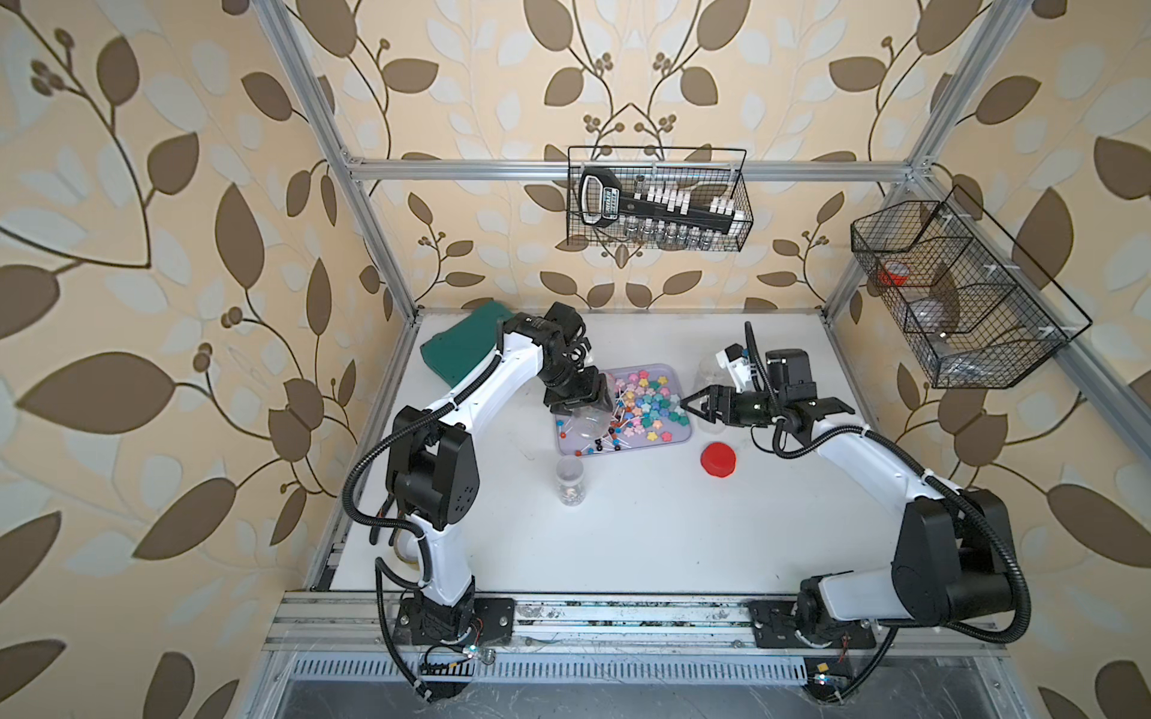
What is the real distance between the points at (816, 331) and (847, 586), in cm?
75.3
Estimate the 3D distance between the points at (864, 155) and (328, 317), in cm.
116.2
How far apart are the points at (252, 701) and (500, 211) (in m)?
0.998
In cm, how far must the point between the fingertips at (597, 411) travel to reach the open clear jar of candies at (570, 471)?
12.7
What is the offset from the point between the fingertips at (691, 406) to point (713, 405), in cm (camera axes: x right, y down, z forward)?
1.7, -1.3, -9.4
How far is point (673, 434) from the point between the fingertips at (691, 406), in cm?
14.8
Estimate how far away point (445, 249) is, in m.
1.114
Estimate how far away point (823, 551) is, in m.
0.832
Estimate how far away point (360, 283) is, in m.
1.035
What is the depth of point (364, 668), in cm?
71.7
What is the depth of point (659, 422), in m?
0.995
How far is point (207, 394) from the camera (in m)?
0.627
